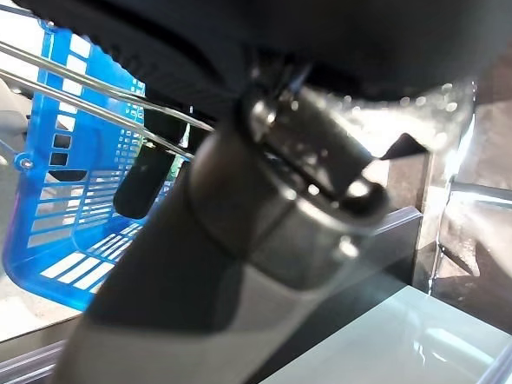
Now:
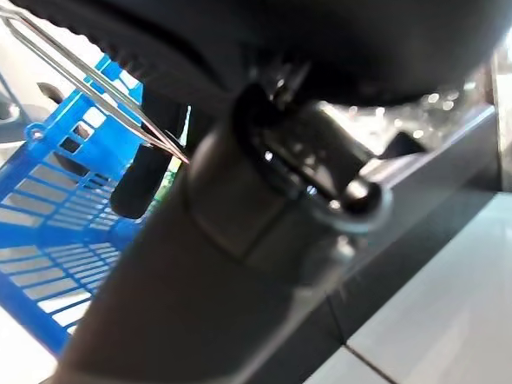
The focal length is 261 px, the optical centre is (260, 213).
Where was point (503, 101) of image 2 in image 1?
[430, 209]
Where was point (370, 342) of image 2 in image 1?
out of view
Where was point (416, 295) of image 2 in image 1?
[307, 370]
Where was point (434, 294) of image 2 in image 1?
[322, 373]
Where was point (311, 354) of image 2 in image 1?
out of view
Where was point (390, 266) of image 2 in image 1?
[290, 336]
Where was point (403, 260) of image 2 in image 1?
[305, 332]
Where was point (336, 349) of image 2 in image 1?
out of view
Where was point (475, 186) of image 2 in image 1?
[387, 275]
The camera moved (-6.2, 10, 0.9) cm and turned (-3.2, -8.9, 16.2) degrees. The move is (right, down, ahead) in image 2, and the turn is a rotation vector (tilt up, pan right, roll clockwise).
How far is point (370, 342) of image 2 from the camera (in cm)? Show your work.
Match in image 1: out of view, so can't triangulate
Depth ≈ 60.0 cm
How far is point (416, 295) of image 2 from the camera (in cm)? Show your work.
Match in image 1: (307, 370)
Lens distortion: small
With the camera's turn undone = (307, 370) rotated by (3.2, 8.9, -16.2) degrees = (390, 333)
Disparity in y = 333 - 295 = 38 px
Pixels from centre = 333 - 213 = 120 px
Depth = (focal length × move down - pixels from centre × move ahead) / disparity = (261 × 10 - 120 × 0.9) / 38 = (2610 - 108) / 38 = 2502 / 38 = 65.8 cm
